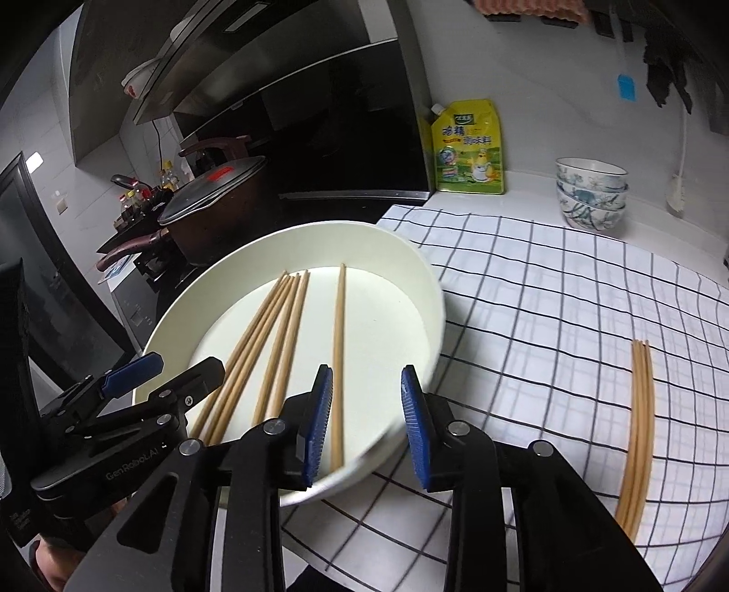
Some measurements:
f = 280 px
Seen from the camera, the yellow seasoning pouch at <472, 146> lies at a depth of 40.3 cm.
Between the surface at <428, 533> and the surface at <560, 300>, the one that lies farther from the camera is the surface at <560, 300>.
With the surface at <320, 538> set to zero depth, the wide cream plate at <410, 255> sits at 8.2 cm.
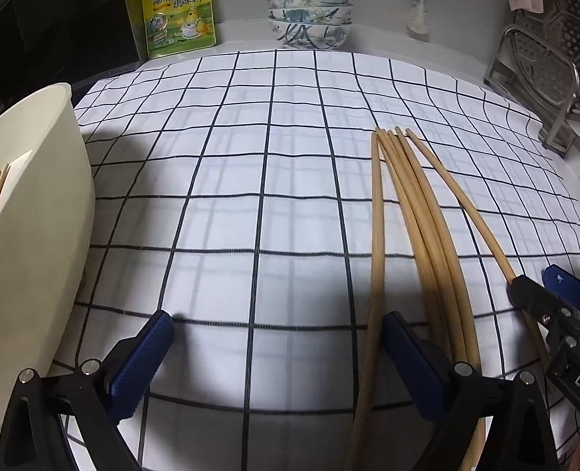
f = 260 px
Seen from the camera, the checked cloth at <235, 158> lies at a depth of 17.5 cm.
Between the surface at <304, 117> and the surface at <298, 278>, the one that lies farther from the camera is the surface at <304, 117>.
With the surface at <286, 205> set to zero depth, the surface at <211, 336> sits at -4.3 cm.
